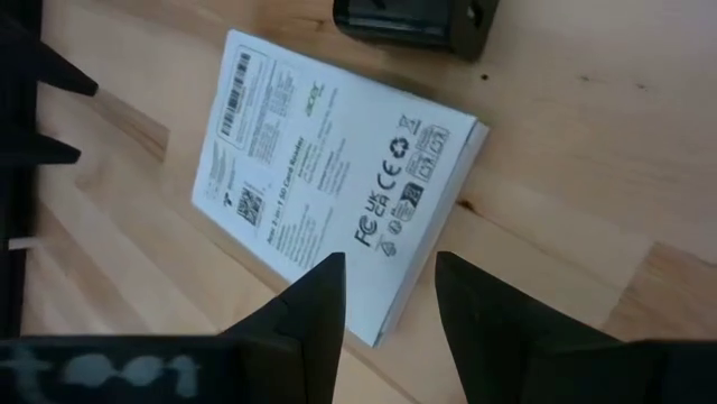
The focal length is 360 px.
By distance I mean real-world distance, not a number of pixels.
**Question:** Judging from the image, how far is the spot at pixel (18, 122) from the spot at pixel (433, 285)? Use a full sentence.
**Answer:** Measured in 3D, the distance from the spot at pixel (18, 122) to the spot at pixel (433, 285) is 39.7 cm.

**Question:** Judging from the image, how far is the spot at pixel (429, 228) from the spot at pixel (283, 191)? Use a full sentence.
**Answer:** Measured in 3D, the distance from the spot at pixel (429, 228) to the spot at pixel (283, 191) is 6.1 cm.

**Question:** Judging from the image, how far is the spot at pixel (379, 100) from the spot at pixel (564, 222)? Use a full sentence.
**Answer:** Measured in 3D, the distance from the spot at pixel (379, 100) to the spot at pixel (564, 222) is 6.8 cm.

